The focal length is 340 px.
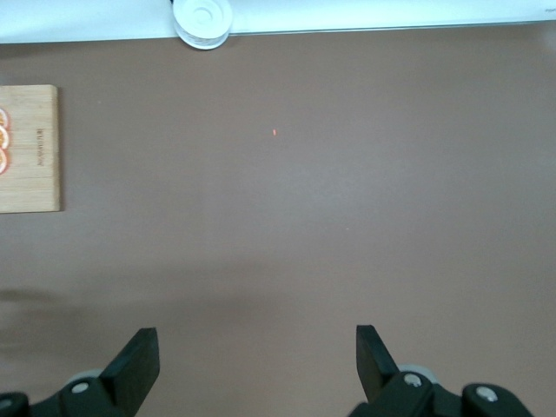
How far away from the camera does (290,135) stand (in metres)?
0.65

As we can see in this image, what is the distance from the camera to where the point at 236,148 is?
2.114ft

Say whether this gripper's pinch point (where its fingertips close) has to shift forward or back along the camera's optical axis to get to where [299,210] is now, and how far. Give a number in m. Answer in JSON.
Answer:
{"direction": "forward", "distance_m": 0.479}

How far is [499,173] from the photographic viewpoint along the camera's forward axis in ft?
2.12

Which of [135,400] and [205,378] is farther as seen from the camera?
[205,378]

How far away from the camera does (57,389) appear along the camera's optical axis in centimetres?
63.1

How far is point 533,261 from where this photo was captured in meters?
0.64

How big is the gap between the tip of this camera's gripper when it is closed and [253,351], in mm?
518

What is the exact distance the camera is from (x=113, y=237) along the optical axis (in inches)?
25.16

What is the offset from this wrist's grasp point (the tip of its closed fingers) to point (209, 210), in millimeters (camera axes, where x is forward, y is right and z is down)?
(478, -123, -58)

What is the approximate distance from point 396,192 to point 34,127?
2.284 ft

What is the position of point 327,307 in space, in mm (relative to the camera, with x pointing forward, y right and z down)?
(639, 89, 185)

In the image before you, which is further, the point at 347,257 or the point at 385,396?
the point at 347,257

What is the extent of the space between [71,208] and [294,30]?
55.0 cm

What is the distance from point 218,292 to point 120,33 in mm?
534

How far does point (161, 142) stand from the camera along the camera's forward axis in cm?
64.3

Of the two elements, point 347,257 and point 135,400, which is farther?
point 347,257

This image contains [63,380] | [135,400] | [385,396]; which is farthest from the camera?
[63,380]

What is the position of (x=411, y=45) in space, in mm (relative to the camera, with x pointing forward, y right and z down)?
(651, 256, -321)

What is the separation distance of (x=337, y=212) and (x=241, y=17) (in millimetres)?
419

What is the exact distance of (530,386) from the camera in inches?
25.16

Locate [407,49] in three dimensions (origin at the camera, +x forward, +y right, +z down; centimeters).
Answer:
(65.1, 24.7, -31.4)

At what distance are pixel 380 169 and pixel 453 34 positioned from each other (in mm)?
306

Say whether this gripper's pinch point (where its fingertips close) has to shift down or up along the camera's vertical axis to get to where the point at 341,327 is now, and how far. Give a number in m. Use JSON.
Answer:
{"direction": "down", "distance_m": 0.165}

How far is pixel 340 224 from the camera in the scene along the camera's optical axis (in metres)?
0.64

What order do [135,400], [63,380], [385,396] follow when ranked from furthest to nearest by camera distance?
[63,380], [135,400], [385,396]

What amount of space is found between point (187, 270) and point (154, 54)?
0.42 m
